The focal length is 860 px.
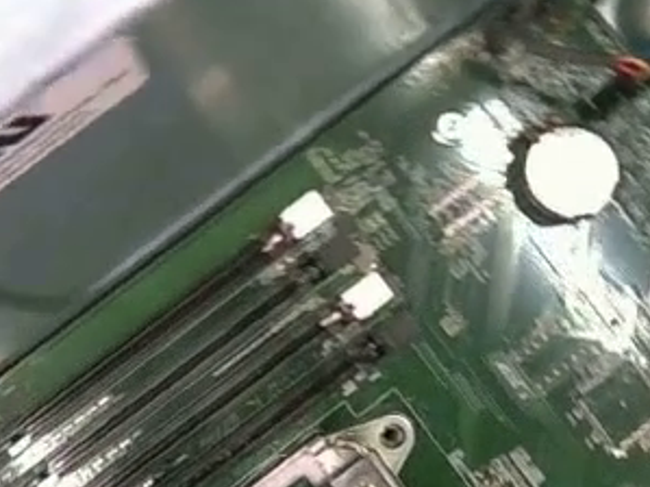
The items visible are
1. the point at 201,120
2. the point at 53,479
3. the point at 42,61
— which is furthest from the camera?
the point at 53,479

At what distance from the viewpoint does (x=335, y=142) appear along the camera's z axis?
19.7 cm

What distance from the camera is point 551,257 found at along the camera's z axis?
20.0 cm

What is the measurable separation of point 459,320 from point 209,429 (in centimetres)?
6.1

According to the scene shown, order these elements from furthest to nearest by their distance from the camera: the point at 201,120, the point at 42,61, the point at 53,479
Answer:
the point at 53,479 → the point at 201,120 → the point at 42,61

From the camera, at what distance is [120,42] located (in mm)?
78

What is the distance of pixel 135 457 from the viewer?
0.185 meters

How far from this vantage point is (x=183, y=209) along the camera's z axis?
0.180 meters

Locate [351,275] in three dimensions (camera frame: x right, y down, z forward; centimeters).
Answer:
(0.5, 0.7, 18.6)

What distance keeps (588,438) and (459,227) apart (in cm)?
5.6

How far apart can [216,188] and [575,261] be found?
0.083m

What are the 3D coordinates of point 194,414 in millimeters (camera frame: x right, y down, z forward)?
(-29, 38, 187)

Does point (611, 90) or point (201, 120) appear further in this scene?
point (611, 90)

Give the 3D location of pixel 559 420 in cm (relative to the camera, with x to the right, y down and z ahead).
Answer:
(5.3, 4.0, 19.6)

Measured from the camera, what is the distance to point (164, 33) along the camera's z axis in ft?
0.275

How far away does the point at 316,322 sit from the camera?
18.8 cm

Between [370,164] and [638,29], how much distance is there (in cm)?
7.9

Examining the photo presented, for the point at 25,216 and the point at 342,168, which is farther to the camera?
the point at 342,168

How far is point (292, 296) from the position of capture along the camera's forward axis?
0.188 metres

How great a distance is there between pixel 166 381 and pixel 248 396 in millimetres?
19

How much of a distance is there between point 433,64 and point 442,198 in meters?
0.031

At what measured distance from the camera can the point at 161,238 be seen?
0.185 m

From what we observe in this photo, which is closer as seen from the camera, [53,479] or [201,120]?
[201,120]
